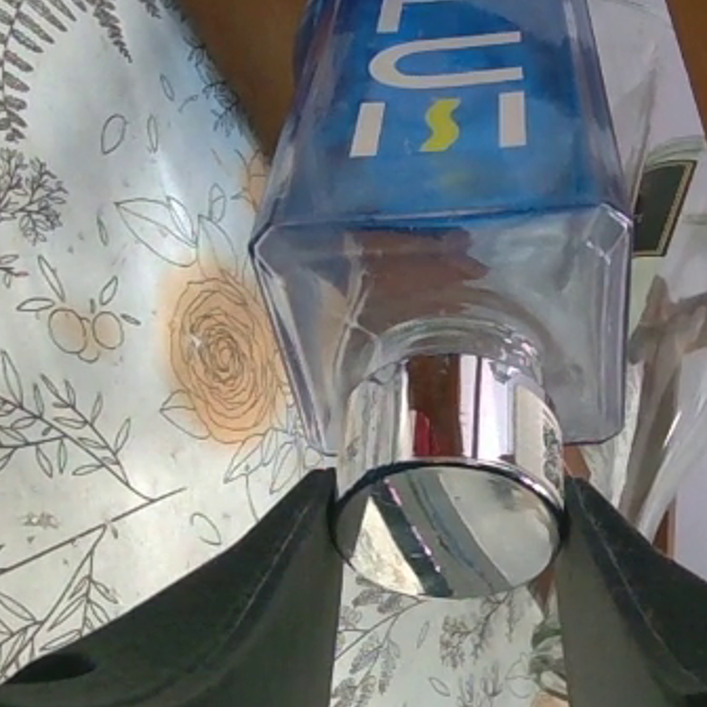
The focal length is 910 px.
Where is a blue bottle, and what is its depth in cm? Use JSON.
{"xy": [440, 234], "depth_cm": 14.5}
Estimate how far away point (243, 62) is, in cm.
23.5
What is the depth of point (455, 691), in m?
0.30
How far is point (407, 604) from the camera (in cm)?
28.2
